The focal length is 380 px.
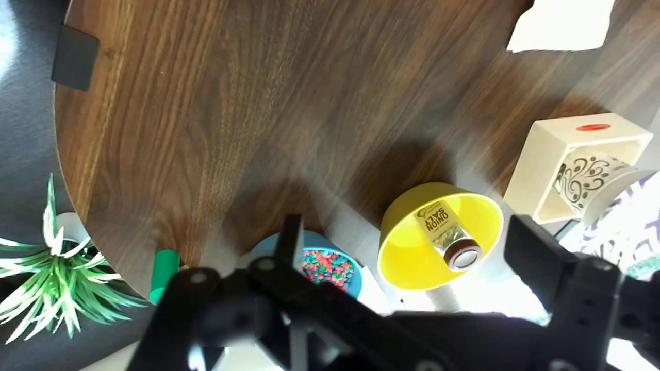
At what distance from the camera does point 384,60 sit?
0.391 m

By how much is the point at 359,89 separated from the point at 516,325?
0.342m

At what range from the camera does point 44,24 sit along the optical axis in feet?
2.694

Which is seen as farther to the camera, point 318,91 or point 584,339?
point 318,91

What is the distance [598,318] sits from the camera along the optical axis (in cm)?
8.5

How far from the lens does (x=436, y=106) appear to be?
0.443m

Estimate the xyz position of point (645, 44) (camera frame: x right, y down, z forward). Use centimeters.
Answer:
(38.4, -17.5, 46.6)

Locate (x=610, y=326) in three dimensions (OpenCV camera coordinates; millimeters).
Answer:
(61, 31, 83)

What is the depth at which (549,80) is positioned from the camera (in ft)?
1.524

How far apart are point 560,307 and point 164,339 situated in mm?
91

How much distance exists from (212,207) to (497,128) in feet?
1.222

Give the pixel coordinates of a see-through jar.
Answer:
[447,232]

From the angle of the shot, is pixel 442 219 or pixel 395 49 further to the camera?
pixel 442 219

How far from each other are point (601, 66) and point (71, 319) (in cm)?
137.5

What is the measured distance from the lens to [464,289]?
2.362ft

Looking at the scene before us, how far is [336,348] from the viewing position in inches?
3.20

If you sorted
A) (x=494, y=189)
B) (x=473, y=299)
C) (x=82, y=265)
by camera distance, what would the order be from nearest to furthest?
(x=494, y=189) < (x=473, y=299) < (x=82, y=265)

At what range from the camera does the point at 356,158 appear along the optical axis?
46.0cm
